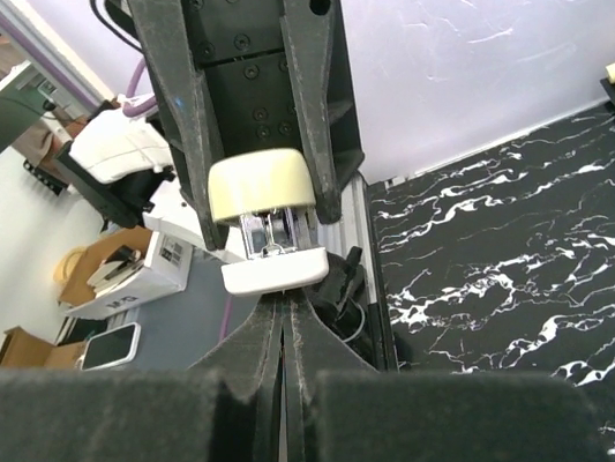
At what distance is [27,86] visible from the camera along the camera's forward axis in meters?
0.814

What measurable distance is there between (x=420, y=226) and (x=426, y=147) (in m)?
0.176

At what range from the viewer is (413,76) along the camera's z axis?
694 mm

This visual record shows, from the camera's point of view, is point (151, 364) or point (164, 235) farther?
point (164, 235)

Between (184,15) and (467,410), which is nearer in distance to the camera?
(467,410)

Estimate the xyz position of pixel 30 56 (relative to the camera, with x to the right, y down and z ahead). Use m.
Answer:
(-0.402, -0.254, 0.635)

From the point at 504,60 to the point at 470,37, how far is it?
6.7 cm

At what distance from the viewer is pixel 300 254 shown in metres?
0.119

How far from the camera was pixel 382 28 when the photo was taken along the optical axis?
0.641 metres

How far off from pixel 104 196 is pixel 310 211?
417 mm

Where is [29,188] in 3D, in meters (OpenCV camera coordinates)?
(-1.527, -0.231, 2.406)

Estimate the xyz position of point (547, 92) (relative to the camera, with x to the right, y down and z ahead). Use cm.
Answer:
(36.9, -21.2, 70.6)

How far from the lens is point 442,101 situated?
722 millimetres

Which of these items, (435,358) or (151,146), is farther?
(435,358)

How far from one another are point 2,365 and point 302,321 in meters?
2.362

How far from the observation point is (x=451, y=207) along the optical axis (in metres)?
0.679

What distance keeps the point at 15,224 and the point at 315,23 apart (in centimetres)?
260.3

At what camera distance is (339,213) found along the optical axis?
0.131 meters

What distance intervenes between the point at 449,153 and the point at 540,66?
179 mm

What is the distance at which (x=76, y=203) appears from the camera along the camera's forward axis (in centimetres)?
263.1

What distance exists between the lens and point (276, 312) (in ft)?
0.369

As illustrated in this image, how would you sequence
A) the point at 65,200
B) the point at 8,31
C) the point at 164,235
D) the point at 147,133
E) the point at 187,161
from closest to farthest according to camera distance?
the point at 187,161
the point at 147,133
the point at 8,31
the point at 164,235
the point at 65,200

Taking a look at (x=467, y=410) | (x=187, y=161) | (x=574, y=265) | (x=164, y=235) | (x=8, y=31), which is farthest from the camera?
(x=164, y=235)
